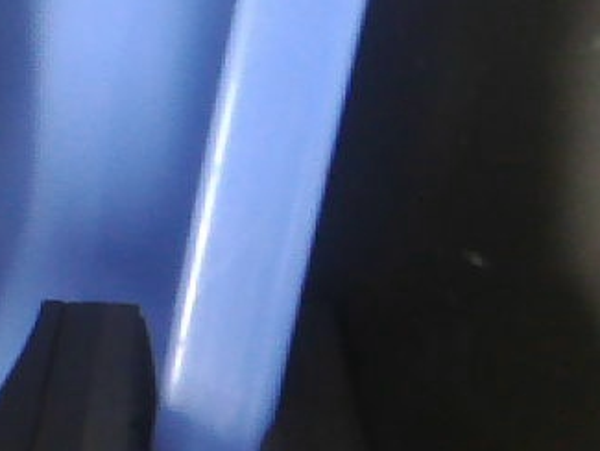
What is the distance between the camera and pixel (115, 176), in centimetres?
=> Looks like 13.6 centimetres.
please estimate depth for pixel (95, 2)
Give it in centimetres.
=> It's 13.2 centimetres away.
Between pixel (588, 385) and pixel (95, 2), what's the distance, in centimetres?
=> Estimated: 8.5 centimetres.
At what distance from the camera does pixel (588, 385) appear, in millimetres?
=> Looks like 119 millimetres.
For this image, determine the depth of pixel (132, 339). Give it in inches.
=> It's about 3.7 inches away.
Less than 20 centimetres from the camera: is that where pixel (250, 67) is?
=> yes
